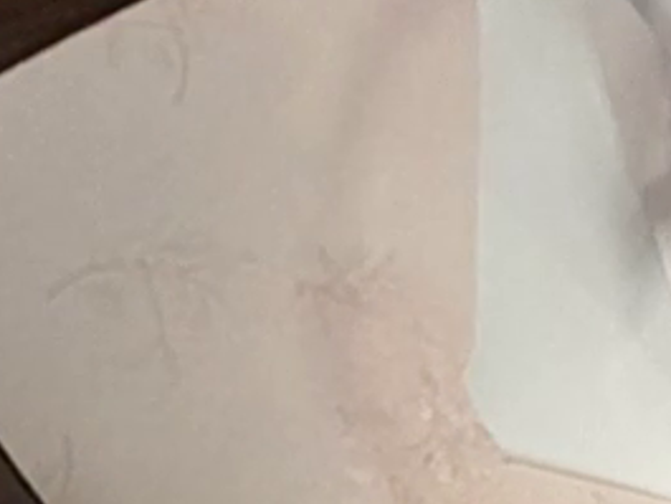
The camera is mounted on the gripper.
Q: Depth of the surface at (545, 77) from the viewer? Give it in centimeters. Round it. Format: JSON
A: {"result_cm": 16}
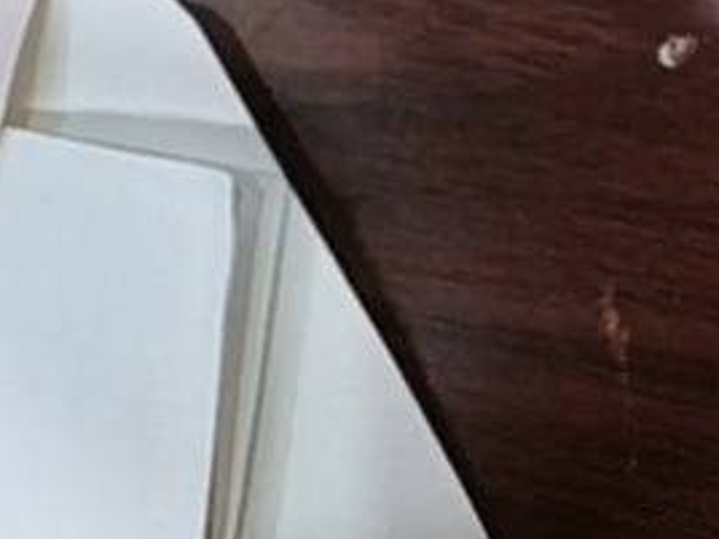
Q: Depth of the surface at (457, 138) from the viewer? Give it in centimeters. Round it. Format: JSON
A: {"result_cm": 9}
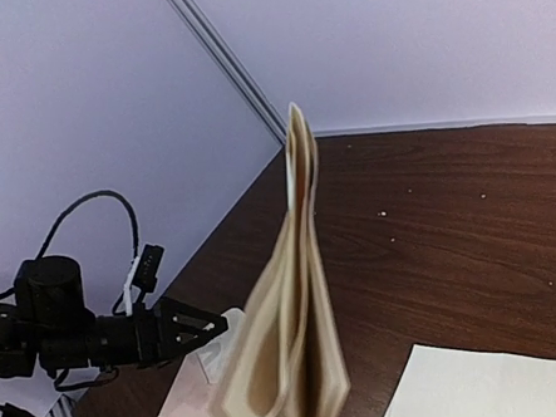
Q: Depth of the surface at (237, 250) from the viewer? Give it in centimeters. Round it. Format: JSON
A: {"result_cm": 71}
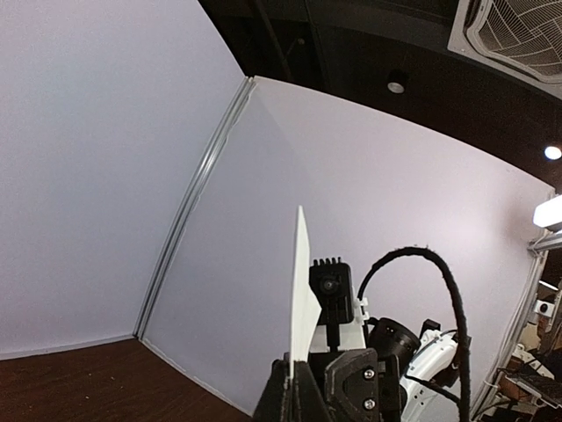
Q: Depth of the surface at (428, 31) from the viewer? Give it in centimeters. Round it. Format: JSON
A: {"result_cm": 161}
